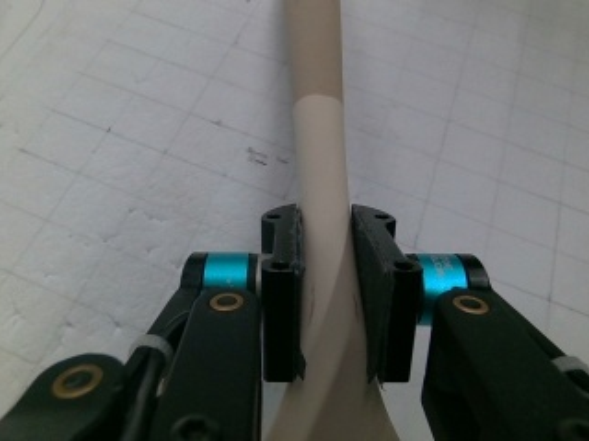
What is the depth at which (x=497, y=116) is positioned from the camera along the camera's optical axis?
165 millimetres

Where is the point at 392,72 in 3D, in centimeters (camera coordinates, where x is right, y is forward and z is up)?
(4.2, 16.9, 6.3)

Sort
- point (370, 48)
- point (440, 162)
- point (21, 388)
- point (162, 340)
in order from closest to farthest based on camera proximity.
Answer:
point (162, 340)
point (21, 388)
point (440, 162)
point (370, 48)

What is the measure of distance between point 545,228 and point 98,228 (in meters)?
0.158

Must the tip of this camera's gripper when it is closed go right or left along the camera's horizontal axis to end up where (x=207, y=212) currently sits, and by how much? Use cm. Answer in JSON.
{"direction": "left", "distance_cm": 3.7}

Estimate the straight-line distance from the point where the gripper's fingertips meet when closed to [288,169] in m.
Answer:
0.043

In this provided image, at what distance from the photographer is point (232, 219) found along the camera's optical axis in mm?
137

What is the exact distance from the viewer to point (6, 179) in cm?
13.5

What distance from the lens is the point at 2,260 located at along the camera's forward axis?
12.5cm

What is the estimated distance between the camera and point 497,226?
0.476 ft

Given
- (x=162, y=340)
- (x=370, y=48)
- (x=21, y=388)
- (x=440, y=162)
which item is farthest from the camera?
(x=370, y=48)

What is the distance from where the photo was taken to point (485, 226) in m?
0.145

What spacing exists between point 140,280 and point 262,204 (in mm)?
47

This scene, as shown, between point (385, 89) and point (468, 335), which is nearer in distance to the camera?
point (468, 335)

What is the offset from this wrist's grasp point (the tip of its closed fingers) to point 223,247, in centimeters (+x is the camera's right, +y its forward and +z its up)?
(-3.1, 1.9, -0.1)

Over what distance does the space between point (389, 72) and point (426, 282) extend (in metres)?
0.122

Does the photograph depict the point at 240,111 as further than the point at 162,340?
Yes

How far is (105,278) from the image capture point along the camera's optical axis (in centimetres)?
12.5

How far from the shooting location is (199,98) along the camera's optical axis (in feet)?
0.510

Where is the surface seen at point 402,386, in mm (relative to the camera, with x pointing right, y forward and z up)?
(29, 109, -45)

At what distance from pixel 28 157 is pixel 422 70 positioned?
0.158 meters

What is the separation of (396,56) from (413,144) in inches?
1.78

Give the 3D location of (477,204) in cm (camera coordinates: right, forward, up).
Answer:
(6.7, 14.8, 0.6)

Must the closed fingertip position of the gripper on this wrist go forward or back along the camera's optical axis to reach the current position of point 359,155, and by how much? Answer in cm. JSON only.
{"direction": "forward", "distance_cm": 3.8}

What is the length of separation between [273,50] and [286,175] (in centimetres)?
6.0

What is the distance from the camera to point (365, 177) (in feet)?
0.485

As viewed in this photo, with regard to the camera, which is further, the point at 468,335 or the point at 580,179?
the point at 580,179
